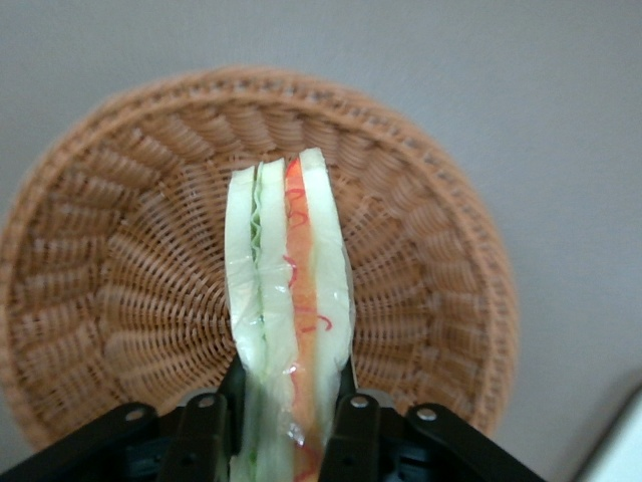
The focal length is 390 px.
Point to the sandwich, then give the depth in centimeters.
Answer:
(286, 291), 14.5 centimeters

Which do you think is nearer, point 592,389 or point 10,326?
point 10,326

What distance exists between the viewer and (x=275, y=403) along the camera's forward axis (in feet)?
0.441

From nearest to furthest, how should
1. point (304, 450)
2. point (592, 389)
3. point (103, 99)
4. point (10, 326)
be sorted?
point (304, 450) → point (10, 326) → point (103, 99) → point (592, 389)

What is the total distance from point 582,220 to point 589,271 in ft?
0.117

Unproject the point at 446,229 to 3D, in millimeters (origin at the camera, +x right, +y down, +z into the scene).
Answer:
(68, -9, 214)

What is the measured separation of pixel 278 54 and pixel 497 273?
18.1cm

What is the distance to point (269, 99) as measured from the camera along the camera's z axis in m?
0.190

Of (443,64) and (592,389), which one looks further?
(592,389)

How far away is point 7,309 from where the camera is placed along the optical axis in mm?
213

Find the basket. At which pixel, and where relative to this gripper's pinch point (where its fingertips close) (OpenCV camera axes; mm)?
[111,282], offset (-125, -29, 88)

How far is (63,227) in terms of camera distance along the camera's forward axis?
8.62 inches

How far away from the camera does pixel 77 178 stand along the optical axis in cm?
20.6

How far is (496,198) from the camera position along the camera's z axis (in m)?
0.252

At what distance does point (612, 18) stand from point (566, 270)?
0.509ft

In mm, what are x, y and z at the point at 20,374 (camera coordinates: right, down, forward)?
(-175, 73, 223)

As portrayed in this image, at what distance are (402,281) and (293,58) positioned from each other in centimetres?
15.4

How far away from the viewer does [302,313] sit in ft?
0.466

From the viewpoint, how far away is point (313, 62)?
238 millimetres
